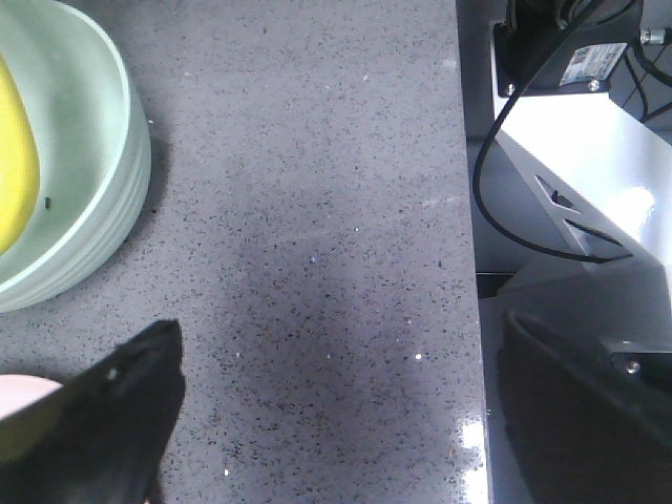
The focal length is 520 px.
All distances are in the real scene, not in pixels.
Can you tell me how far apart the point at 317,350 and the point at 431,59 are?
224 mm

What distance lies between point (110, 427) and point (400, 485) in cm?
24.9

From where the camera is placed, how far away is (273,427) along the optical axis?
30.5cm

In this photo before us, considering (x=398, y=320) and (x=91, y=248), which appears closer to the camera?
(x=91, y=248)

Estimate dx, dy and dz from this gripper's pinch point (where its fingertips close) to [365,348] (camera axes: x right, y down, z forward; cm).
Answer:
(1.8, 3.8, 19.8)

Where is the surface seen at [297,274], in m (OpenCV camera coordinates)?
(-0.025, 0.028, 0.335)

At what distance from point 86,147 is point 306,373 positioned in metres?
0.217

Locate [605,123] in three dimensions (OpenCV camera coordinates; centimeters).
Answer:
(23.7, -9.5, 46.2)

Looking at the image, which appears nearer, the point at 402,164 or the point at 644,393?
the point at 644,393

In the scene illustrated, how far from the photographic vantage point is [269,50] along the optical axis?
399 millimetres

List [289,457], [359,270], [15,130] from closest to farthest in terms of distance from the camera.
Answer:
[15,130] → [289,457] → [359,270]

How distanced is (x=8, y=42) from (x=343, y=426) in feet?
1.037

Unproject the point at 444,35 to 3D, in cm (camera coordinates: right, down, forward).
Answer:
(8.0, -14.5, 38.7)

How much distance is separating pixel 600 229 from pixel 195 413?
0.407m

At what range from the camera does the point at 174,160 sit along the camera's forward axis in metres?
0.373

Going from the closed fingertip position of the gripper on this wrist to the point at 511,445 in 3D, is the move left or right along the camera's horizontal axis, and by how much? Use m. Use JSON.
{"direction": "right", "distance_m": 0.034}

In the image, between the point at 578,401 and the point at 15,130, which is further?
the point at 15,130

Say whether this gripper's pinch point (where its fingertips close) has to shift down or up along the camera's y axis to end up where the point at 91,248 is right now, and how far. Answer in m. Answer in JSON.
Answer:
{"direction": "up", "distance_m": 0.024}

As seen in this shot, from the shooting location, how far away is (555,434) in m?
0.085

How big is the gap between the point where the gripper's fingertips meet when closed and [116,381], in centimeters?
5.0

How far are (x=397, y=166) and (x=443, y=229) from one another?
0.055m

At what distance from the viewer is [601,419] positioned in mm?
74

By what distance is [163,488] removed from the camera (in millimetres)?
298

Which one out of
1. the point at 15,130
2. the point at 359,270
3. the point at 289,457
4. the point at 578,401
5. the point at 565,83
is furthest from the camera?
the point at 565,83

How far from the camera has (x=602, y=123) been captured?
0.462 metres

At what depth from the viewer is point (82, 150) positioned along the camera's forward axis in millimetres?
363

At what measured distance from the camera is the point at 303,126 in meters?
0.373
